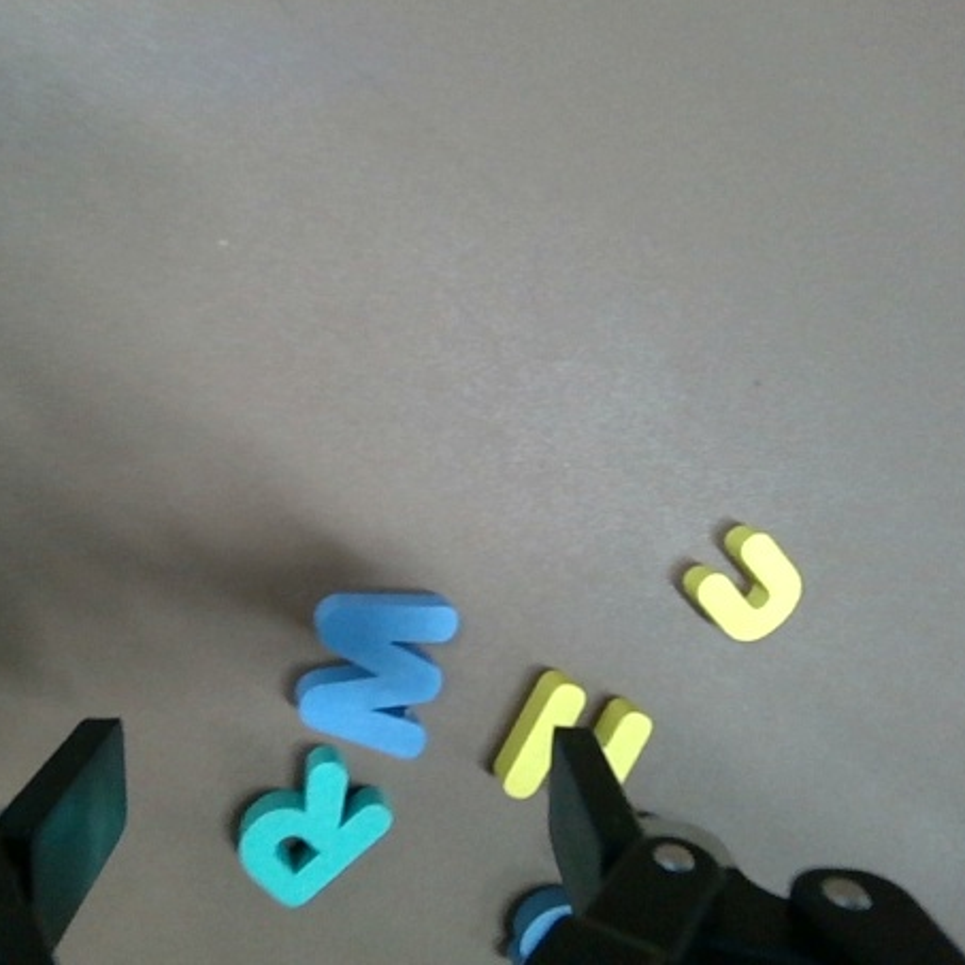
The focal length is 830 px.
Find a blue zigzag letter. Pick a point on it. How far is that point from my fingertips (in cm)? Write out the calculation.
Where the fingertips would meet: pixel (338, 774), depth ≈ 16.4 cm
Blue zigzag letter: pixel (380, 672), depth ≈ 18.9 cm
Forward = object depth − fingertip depth = 18.9 − 16.4 = 2.5 cm
Right of the fingertips ≈ 0.8 cm
Down from the fingertips ≈ -1.4 cm
Total distance = √(forward² + right² + down²) = √(2.5² + 0.8² + (-1.4)²) = 3.0 cm
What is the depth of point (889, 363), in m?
0.20
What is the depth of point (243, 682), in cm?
19.0
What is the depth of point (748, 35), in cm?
18.2
